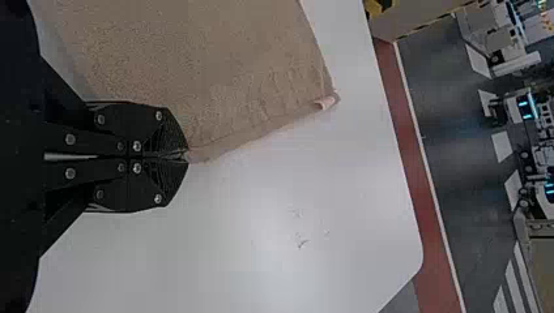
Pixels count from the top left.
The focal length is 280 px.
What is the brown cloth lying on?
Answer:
The white table
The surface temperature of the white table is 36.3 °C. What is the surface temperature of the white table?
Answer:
36.3 °C
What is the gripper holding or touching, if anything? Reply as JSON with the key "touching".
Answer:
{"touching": "brown towel"}
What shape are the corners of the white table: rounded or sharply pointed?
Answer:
Rounded
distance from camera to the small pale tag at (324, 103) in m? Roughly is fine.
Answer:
0.4m
